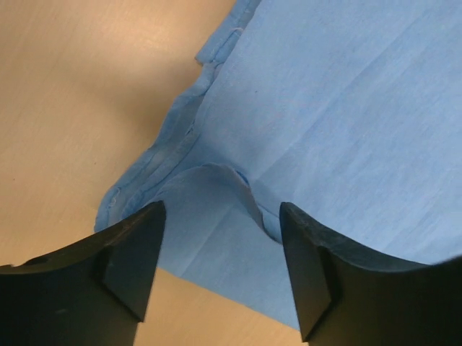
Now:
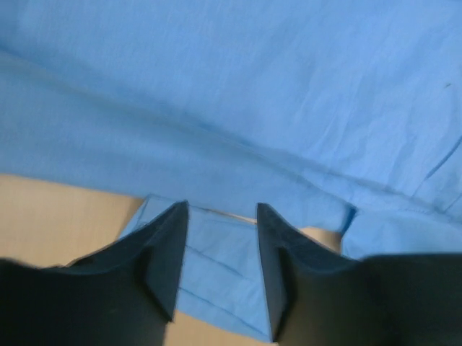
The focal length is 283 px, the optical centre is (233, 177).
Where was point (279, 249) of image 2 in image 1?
on the gripper
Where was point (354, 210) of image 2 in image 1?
out of view
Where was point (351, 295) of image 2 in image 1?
on the gripper
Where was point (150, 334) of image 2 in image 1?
on the gripper
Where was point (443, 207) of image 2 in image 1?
out of view
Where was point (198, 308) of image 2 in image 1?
out of view
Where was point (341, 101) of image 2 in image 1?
out of view
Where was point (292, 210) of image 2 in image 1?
out of view
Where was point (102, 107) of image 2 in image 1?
hidden
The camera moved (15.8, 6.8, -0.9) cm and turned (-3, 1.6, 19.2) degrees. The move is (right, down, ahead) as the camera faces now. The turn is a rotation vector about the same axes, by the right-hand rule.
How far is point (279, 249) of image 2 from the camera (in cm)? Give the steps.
In image 1: it moves with the camera, so can't triangulate
Depth ≈ 8.7 cm
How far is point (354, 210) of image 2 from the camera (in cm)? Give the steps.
In image 1: out of view, so can't triangulate
Depth ≈ 30.2 cm
